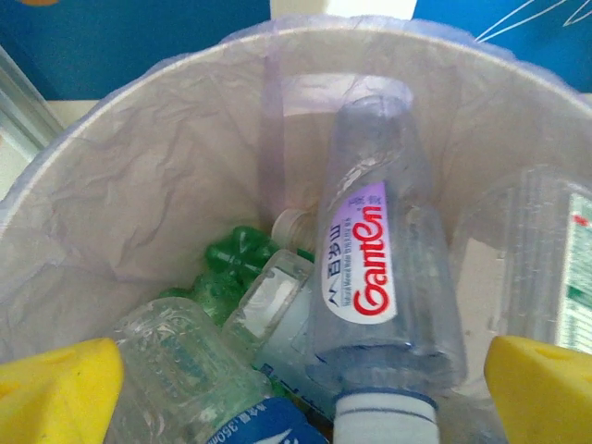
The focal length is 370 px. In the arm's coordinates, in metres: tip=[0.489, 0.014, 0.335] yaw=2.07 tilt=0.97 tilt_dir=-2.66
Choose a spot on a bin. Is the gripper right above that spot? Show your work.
Bin: pixel (210, 143)
Going straight down, the gripper lands at: (300, 388)
Gap right in the picture ≈ -0.051 m
Gap up in the picture ≈ 0.132 m
Picture right, in the arm's axes = (cos(yaw), sin(yaw)) = (cos(2.07), sin(2.07)) = (-0.479, 0.878)
Picture up, in the arm's axes = (-sin(yaw), cos(yaw)) = (-0.878, -0.479)
Move = gap right · picture right + gap up · picture up = -0.051 · (-0.479, 0.878) + 0.132 · (-0.878, -0.479) = (-0.091, -0.108) m
Goal = tip + move = (0.489, 0.014) + (-0.091, -0.108) = (0.398, -0.094) m
Distance to move = √((-0.091)² + (-0.108)²) = 0.141 m
Lined up (within 0.02 m)? 0.141 ≥ 0.02, so no
